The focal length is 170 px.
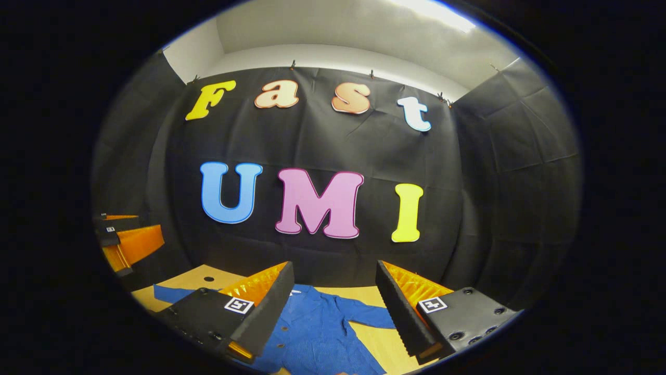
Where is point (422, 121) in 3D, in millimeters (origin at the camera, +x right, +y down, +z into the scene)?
(559, -504, 863)

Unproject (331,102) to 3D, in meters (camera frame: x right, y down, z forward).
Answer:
(-0.014, -0.562, 0.803)

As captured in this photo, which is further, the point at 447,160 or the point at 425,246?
the point at 447,160

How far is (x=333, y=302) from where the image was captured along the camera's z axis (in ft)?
1.74

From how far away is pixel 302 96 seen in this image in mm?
779

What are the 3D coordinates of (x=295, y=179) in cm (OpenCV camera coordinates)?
(-16.7, -5.9, 69.9)

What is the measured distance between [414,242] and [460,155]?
736mm

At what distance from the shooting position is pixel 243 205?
26.25 inches

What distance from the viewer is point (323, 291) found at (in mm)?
648

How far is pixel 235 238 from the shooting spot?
65.4 centimetres

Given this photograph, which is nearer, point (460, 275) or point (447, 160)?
point (460, 275)

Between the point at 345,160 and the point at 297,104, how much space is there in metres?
0.44

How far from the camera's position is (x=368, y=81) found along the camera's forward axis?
34.66 inches

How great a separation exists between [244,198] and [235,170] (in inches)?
6.13

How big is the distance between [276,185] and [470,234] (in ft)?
3.49

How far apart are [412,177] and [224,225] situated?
0.96 m

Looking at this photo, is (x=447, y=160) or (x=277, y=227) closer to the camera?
(x=277, y=227)

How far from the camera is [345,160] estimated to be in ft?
2.42

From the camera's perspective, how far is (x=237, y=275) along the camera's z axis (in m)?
0.65

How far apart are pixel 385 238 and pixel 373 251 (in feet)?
0.28

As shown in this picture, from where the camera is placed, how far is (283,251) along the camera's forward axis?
67.7 centimetres
